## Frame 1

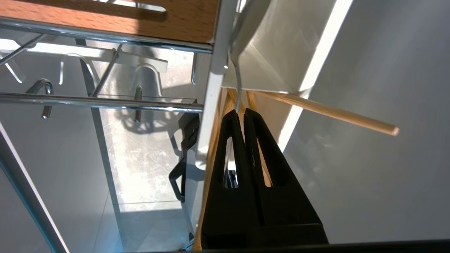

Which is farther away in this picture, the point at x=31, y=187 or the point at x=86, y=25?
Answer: the point at x=31, y=187
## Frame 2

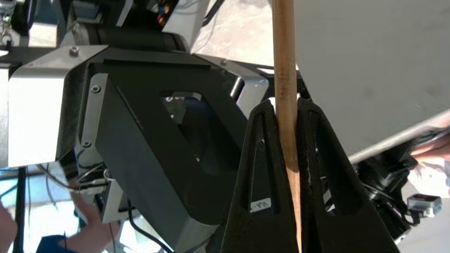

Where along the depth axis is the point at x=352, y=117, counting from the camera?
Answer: 16.2 cm
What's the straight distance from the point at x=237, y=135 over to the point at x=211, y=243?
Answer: 13.4 cm
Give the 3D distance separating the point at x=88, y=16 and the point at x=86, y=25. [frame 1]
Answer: 0.6 cm
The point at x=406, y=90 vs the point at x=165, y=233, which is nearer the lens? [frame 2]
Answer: the point at x=406, y=90
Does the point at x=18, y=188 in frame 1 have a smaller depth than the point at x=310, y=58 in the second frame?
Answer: no
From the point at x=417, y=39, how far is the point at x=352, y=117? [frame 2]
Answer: 4.5 cm
